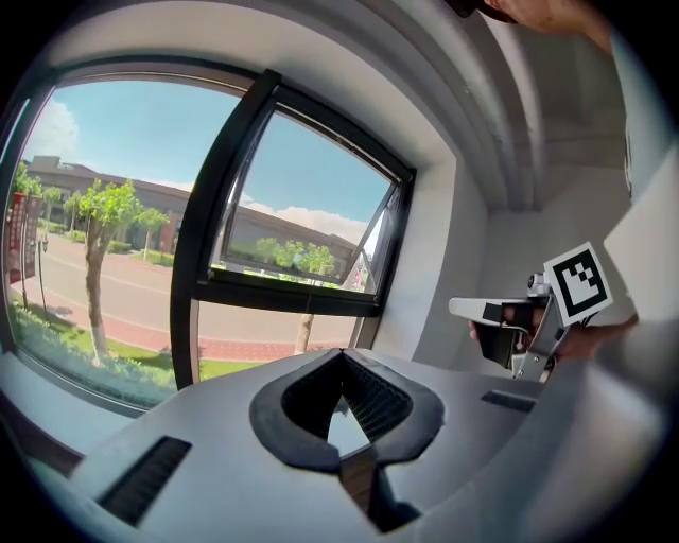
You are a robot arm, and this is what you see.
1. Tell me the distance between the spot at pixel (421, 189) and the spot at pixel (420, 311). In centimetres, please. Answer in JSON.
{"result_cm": 68.3}
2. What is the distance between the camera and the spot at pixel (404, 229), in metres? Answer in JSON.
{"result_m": 0.871}
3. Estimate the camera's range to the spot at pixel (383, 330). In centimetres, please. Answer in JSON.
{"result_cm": 85.5}
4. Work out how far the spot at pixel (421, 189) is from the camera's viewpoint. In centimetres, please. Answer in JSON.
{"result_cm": 81.2}
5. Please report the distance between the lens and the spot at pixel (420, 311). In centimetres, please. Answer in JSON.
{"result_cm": 70.1}
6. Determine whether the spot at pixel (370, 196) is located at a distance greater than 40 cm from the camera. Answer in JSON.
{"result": true}
